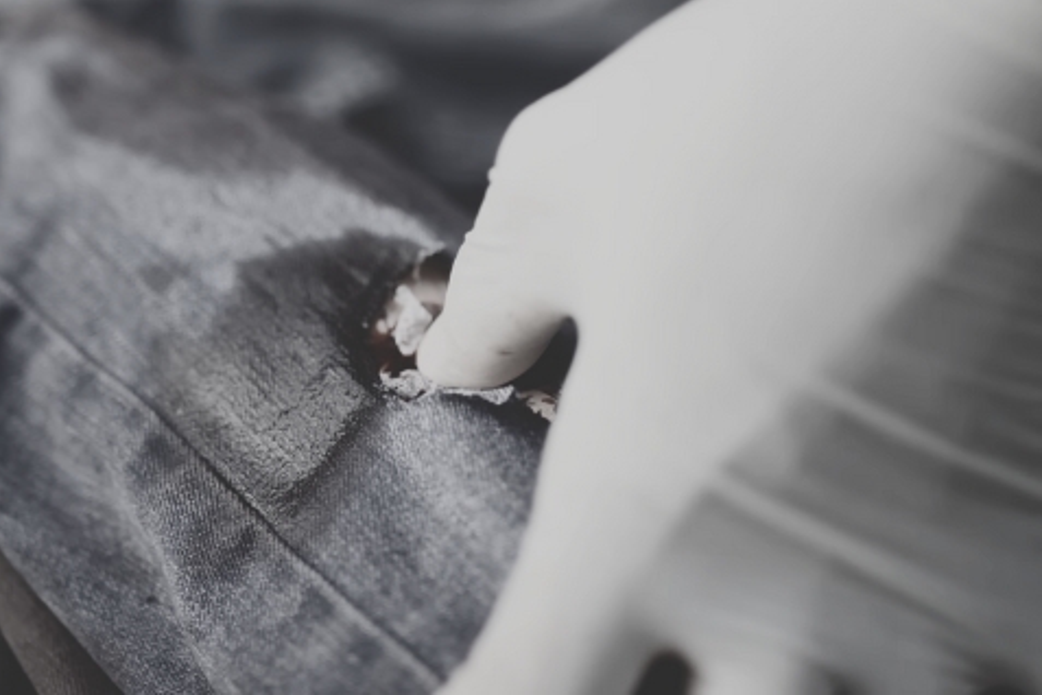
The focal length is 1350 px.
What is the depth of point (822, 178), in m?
0.24
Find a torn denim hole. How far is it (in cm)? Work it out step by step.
Pixel: (411, 333)
Edges: (387, 302), (549, 420)
Apparent span = sqrt((549 - 387)**2 + (420 - 302)**2) = 200 px
True span ~ 4.6 cm
Depth = focal length * true span / apparent span = 1350 * 4.6 / 200 = 31.0 cm
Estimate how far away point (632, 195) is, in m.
0.26
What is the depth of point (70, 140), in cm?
36.5
